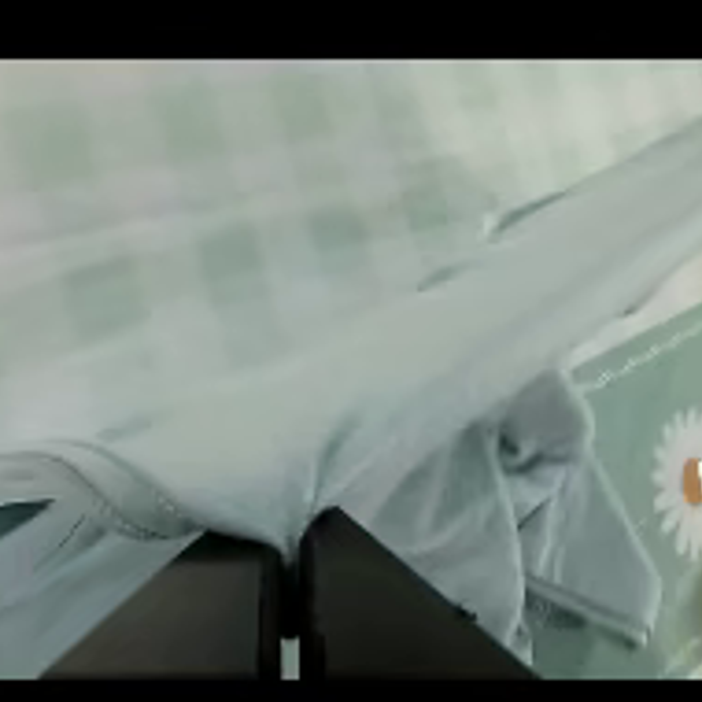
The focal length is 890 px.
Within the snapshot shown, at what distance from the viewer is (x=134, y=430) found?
420 mm

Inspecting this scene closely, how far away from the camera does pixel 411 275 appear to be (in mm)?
548

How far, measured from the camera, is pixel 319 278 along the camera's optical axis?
0.503 meters

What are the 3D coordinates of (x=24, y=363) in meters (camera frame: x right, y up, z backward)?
(-0.147, -0.006, -0.391)

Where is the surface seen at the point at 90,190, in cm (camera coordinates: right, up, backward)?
(-12.6, 7.8, -42.6)

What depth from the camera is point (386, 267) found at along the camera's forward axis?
536 mm

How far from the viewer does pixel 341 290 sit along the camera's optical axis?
512 mm

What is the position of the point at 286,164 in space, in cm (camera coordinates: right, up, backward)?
(-3.6, 10.5, -50.1)

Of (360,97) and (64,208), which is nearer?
(64,208)

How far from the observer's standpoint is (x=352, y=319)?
514 mm

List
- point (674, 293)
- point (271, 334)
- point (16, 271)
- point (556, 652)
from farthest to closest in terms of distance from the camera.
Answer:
point (674, 293)
point (556, 652)
point (271, 334)
point (16, 271)

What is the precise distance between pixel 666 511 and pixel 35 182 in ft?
1.678

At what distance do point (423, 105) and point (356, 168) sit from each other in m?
0.077

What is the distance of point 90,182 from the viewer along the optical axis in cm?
42.6

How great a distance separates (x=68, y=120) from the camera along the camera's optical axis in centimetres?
42.5

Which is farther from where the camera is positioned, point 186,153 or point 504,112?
point 504,112

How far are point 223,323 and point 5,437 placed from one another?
0.419 feet

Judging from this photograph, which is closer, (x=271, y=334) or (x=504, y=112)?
(x=271, y=334)

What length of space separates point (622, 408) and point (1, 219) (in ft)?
1.500

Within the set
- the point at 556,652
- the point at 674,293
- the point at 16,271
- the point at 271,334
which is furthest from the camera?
the point at 674,293

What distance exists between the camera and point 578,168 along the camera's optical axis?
0.666m

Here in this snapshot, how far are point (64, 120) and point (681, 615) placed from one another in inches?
21.96

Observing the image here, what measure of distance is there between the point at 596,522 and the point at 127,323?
362 millimetres
